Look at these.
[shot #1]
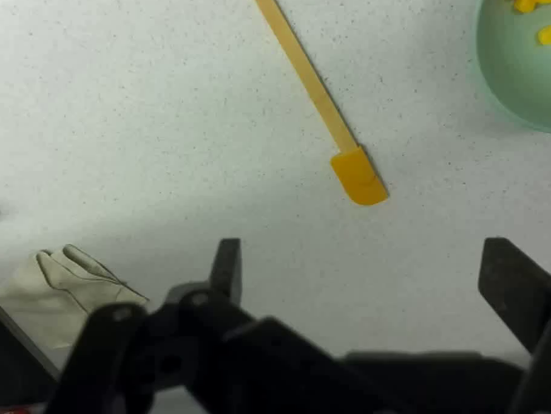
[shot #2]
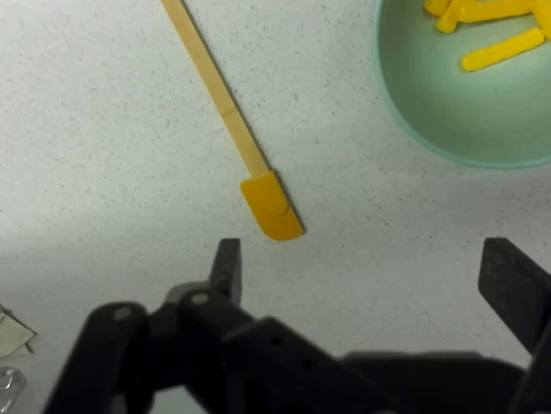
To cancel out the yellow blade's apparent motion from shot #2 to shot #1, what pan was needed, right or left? right
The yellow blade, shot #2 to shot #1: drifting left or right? right
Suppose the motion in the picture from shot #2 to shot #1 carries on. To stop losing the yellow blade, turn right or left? right
